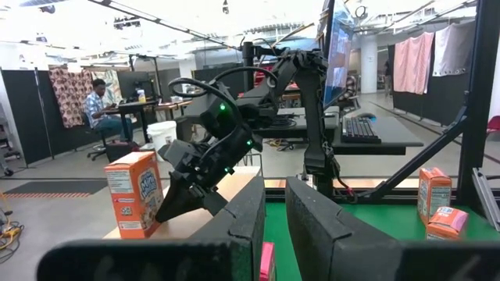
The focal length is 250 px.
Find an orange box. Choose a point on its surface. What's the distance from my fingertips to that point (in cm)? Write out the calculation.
Where the fingertips would meet: pixel (275, 187), depth ≈ 11.0 cm
Orange box: pixel (133, 172), depth ≈ 36.8 cm
Forward = object depth − fingertip depth = 36.8 − 11.0 = 25.8 cm
Right of the fingertips ≈ -18.4 cm
Down from the fingertips ≈ 2.5 cm
Total distance = √(forward² + right² + down²) = √(25.8² + (-18.4)² + 2.5²) = 31.8 cm
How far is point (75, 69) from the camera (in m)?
5.037
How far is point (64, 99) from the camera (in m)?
4.849
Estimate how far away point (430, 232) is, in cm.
39.9
